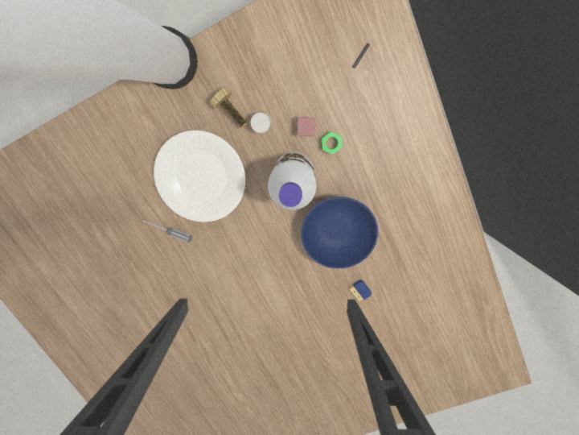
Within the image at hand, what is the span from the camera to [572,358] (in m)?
1.467

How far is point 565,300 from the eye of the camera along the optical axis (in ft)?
4.523

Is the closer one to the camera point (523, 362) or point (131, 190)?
point (131, 190)

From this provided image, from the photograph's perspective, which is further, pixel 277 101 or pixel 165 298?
pixel 165 298

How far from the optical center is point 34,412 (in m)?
1.713

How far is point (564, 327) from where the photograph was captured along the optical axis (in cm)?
142.0

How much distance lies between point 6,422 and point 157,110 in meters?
2.172

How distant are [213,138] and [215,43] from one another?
148mm

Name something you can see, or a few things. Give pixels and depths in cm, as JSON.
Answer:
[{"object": "block", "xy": [306, 126], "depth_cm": 52.6}, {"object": "cylinder", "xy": [260, 122], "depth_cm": 52.5}, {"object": "bolt", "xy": [227, 105], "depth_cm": 52.5}, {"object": "bottle", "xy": [293, 181], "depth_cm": 42.8}, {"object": "plate", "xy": [199, 176], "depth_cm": 58.5}, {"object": "bowl", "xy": [339, 232], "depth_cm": 60.7}]

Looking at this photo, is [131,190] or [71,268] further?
[71,268]

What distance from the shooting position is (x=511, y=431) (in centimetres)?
161.5

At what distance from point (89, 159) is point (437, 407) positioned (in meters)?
0.884

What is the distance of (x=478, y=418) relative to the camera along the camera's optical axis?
159.8 centimetres

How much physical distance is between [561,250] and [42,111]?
1.747m

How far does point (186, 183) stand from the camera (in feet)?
1.936

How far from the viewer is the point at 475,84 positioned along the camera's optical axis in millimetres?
893

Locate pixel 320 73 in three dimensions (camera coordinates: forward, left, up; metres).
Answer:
(0.528, -0.050, 0.233)

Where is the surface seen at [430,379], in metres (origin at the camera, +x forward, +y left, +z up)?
(0.707, -0.306, -0.350)
